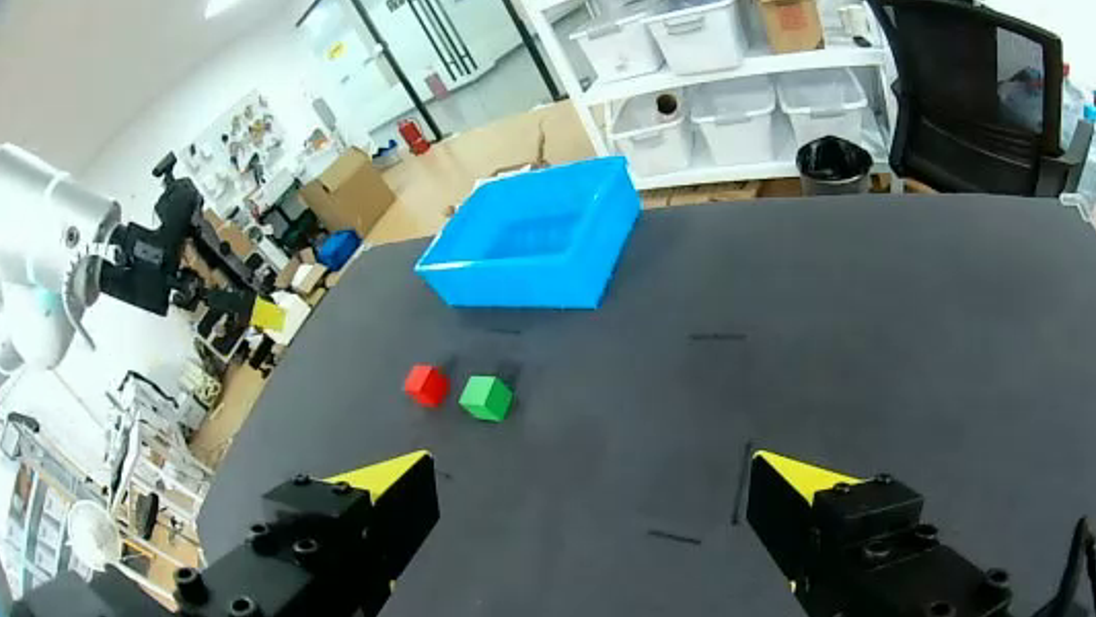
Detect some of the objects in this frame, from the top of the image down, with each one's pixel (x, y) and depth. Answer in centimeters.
1. white plastic storage box: [622, 46], 129.4 cm
2. white metal shelf: [759, 60], 113.8 cm
3. white plastic storage box: [817, 103], 134.2 cm
4. white plastic storage box: [735, 118], 134.4 cm
5. white plastic storage box: [652, 142], 153.0 cm
6. black trash can: [827, 165], 123.8 cm
7. brown cardboard box: [352, 194], 288.3 cm
8. blue plastic bin: [552, 237], 53.3 cm
9. red cube: [424, 383], 39.9 cm
10. green cube: [484, 397], 35.4 cm

